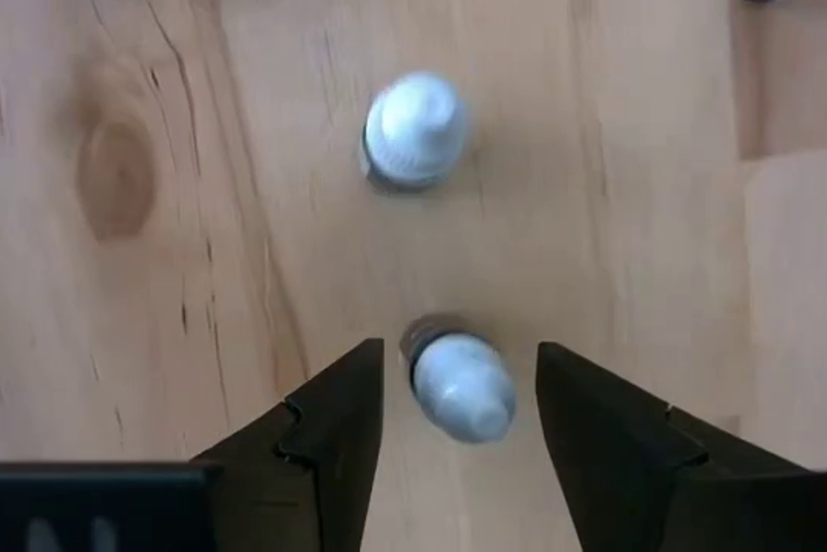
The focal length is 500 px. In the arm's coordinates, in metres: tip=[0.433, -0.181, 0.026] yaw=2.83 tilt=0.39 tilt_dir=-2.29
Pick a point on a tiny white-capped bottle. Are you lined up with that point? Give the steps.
Tiny white-capped bottle: pixel (415, 128)
Spot straight below the gripper: (471, 366)
Offset right in the image ≈ -0.017 m
Offset up in the image ≈ 0.042 m
Image right, in the arm's axes = (cos(yaw), sin(yaw)) = (cos(2.83), sin(2.83)) = (-0.952, 0.307)
Image up, in the arm's axes = (-sin(yaw), cos(yaw)) = (-0.307, -0.952)
Move = offset right * image right + offset up * image up = -0.017 * (-0.952, 0.307) + 0.042 * (-0.307, -0.952) = (0.003, -0.045) m
Target = tip + move = (0.433, -0.181) + (0.003, -0.045) = (0.436, -0.226) m
Distance to move = sqrt(0.003^2 + (-0.045)^2) = 0.045 m
Lined up (within 0.02 m)? 0.045 >= 0.02, so no
